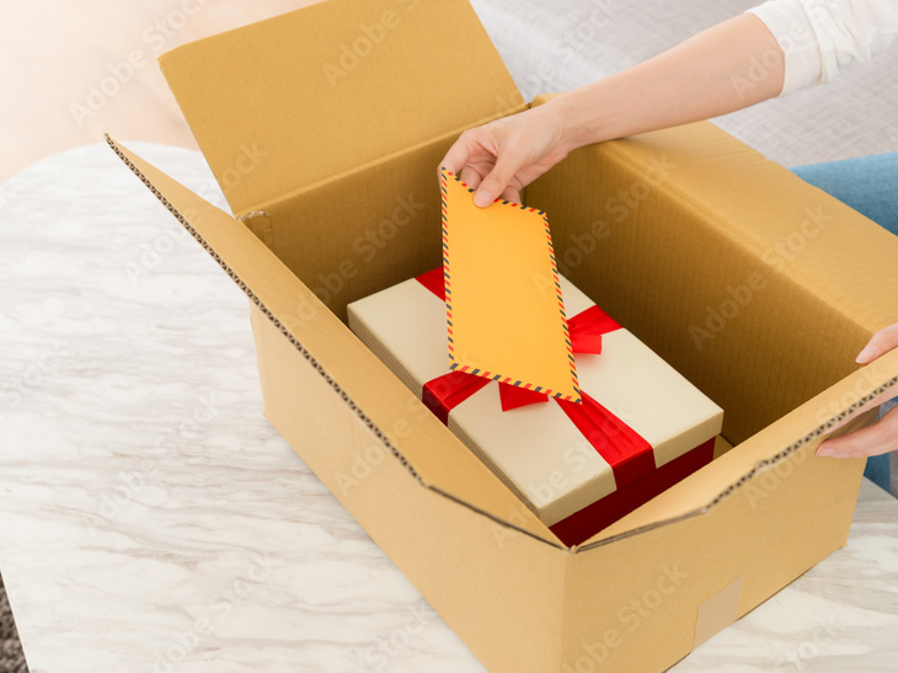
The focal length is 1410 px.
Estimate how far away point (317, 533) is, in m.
1.12
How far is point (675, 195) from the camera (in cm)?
118.3
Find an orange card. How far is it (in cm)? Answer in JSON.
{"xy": [503, 294], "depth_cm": 110.1}
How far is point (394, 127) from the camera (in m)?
1.24
